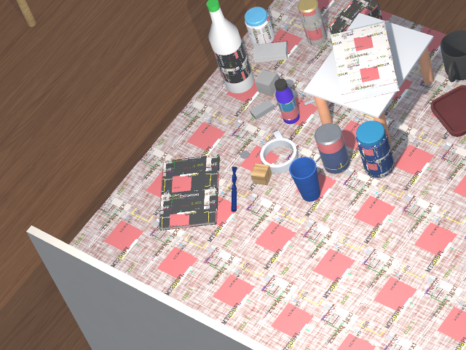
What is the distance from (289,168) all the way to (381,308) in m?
0.414

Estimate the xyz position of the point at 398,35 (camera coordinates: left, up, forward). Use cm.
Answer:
(-40.5, 34.1, 418.9)

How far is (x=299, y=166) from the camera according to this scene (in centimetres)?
409.5

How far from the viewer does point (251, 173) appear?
4.172 metres

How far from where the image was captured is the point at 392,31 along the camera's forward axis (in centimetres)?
420.1

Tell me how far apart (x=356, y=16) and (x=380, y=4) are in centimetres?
117.5

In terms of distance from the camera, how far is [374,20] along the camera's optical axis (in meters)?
4.237

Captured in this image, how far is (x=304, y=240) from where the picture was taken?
13.317ft

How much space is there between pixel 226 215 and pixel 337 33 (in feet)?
1.878

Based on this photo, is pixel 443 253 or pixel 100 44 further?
pixel 100 44

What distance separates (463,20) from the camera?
211.89 inches

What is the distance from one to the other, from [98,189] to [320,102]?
1307 mm

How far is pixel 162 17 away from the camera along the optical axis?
18.683 ft

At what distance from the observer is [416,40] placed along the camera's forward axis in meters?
4.165

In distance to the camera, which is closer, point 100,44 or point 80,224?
point 80,224

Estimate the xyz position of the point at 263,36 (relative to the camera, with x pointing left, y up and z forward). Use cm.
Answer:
(-8.0, 35.9, 443.3)

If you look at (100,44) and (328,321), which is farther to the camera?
(100,44)

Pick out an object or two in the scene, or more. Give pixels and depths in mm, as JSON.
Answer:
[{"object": "bottle", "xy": [286, 102], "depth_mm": 4222}, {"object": "cup", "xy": [306, 178], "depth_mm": 4038}]
